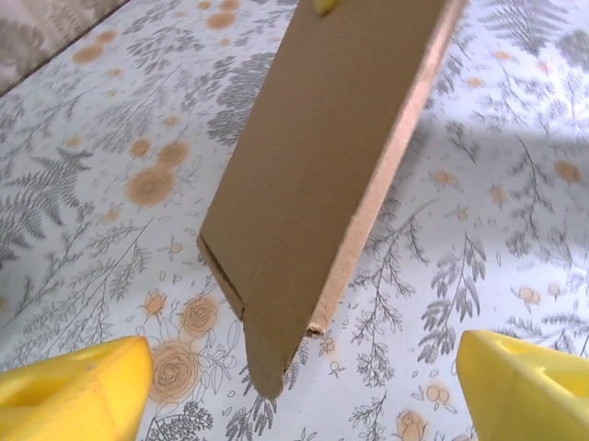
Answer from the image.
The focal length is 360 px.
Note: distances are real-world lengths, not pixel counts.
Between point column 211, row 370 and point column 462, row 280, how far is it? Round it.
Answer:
The direct distance between point column 462, row 280 and point column 211, row 370 works out to 19 cm.
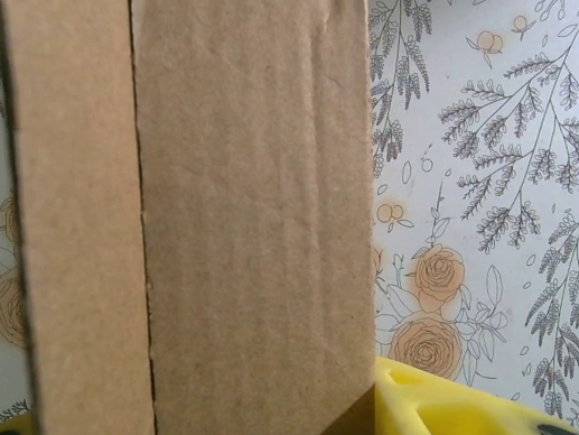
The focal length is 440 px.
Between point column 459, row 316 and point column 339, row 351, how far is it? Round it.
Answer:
The direct distance between point column 339, row 351 and point column 459, row 316 works out to 18 cm.
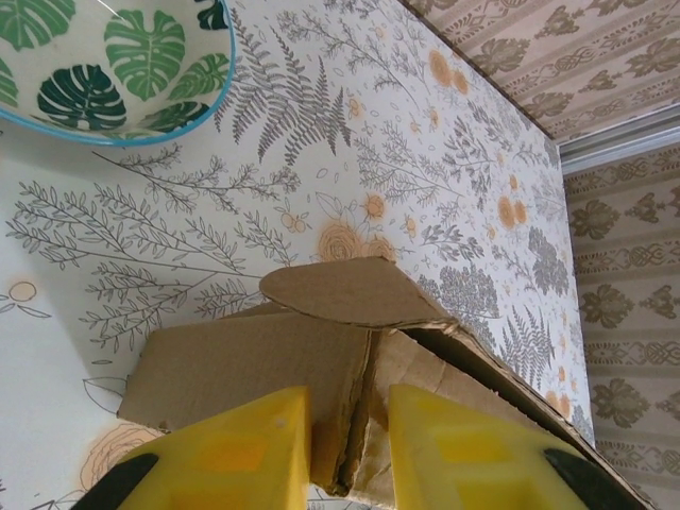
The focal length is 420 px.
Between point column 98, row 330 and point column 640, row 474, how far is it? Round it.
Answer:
The direct distance between point column 640, row 474 and point column 98, row 330 works out to 69 cm.
